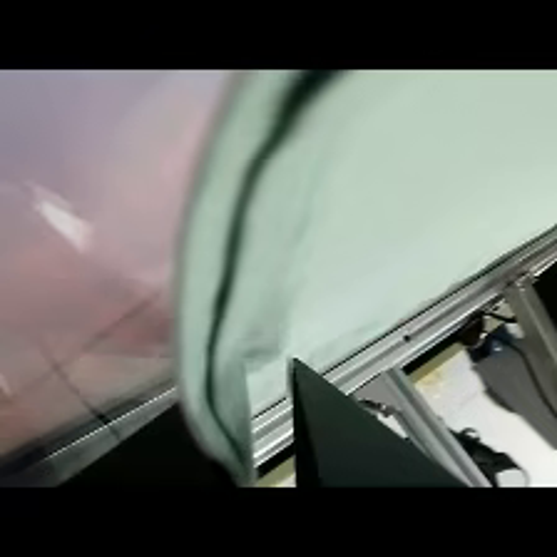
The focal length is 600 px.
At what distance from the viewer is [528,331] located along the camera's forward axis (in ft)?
1.709

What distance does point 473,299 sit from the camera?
50.7cm

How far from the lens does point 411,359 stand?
457 millimetres

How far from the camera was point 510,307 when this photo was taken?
1.763ft

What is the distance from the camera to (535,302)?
531 mm

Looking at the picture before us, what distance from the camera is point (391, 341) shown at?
44.0cm

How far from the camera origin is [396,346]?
449 millimetres

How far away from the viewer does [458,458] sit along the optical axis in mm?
432
